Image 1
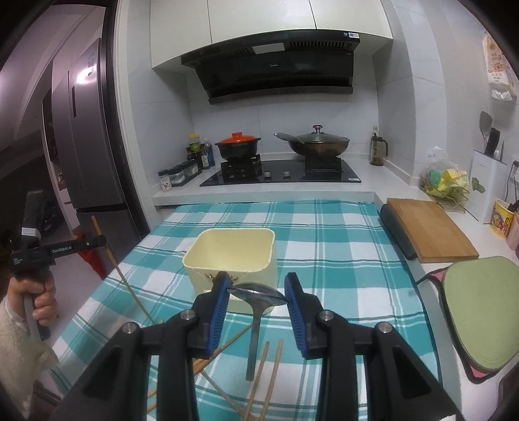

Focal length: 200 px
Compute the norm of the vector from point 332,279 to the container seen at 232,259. approximately 23.6 cm
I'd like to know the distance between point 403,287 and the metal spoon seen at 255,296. approximately 42.2 cm
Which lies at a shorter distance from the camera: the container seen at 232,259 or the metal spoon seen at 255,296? the metal spoon
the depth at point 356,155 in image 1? approximately 112.0 cm
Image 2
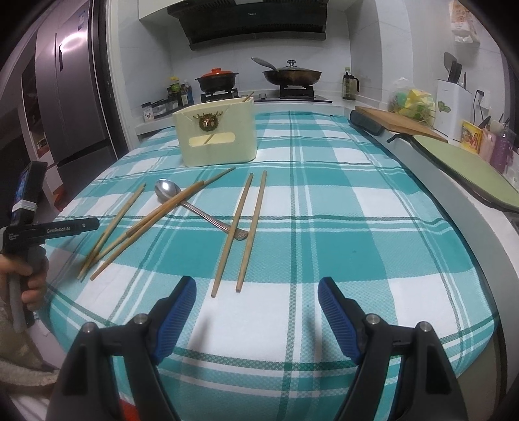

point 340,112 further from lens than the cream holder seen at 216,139 yep
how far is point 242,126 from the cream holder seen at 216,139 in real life approximately 5.5 cm
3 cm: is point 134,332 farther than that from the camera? yep
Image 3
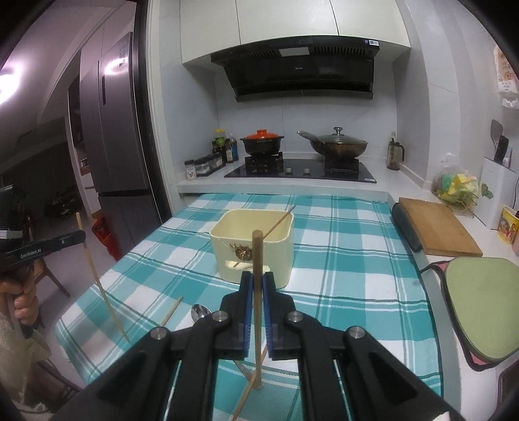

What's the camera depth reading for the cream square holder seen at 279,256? approximately 36.5 cm
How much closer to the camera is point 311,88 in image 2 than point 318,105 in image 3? 22.7 cm
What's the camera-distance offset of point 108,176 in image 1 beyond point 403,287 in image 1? approximately 51.2 cm
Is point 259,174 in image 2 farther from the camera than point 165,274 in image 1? nope
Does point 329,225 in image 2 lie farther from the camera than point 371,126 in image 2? nope
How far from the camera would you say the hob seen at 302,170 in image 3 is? approximately 98.2 cm
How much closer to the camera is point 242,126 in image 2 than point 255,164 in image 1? 68.2 cm
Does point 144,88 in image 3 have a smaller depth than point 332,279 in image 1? nope
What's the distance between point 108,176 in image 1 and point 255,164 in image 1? approximately 82.8 cm
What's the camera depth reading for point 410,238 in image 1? approximately 38.3 cm
